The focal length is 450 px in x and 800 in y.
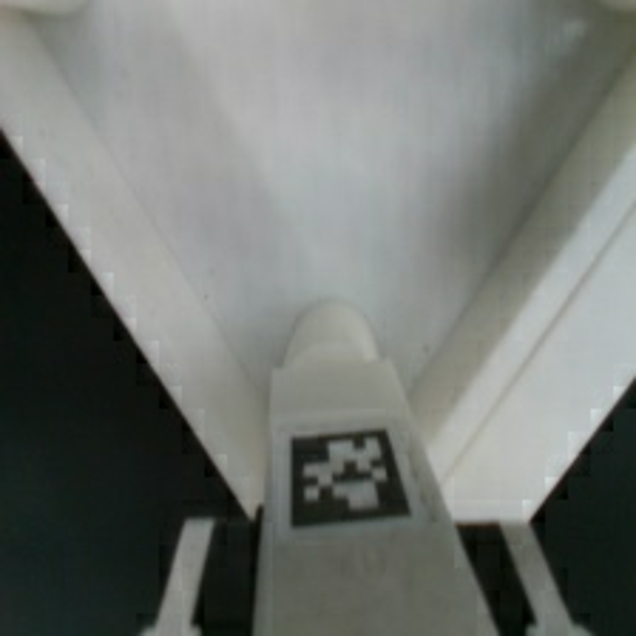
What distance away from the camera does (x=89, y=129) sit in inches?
5.36

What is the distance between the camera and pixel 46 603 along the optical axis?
0.168 m

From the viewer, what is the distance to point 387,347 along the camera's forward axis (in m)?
0.145

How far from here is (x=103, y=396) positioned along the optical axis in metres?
0.153

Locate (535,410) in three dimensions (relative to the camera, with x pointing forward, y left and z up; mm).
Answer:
(118, -56, -14)

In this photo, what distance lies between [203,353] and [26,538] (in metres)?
0.088

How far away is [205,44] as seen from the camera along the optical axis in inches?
5.26

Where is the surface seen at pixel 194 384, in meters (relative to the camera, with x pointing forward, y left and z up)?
(0.123, 0.035, -0.011)

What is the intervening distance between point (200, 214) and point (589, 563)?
14.6 centimetres

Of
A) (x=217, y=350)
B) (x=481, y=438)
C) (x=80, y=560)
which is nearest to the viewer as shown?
(x=481, y=438)

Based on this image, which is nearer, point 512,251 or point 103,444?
point 512,251

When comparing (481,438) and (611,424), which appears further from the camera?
(611,424)

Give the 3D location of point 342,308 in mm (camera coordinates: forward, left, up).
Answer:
(141, -6, 1)

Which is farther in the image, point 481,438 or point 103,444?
point 103,444

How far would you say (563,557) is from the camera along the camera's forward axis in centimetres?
15.4

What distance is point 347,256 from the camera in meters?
0.141

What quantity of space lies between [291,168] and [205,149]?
2.6 centimetres

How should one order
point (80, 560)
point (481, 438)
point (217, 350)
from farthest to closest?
1. point (80, 560)
2. point (217, 350)
3. point (481, 438)

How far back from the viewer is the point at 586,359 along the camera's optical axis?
115 mm

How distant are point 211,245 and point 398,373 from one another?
65 millimetres

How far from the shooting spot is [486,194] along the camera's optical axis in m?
0.135

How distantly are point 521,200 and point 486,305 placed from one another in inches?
0.86

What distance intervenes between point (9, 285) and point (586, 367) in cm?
17.4
